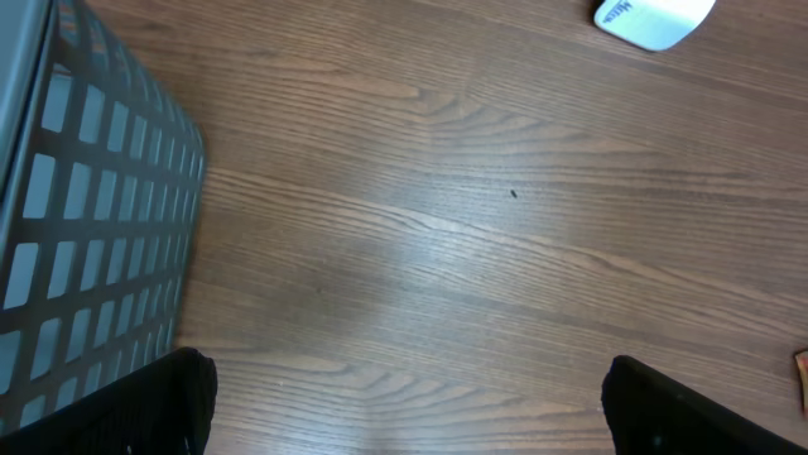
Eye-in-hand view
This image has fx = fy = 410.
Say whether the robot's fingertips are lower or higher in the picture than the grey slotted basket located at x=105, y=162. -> lower
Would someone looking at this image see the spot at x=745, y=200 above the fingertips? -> yes
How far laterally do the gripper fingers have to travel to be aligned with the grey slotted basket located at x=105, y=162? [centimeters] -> left: 15.6
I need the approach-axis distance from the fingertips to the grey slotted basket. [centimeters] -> 13.3
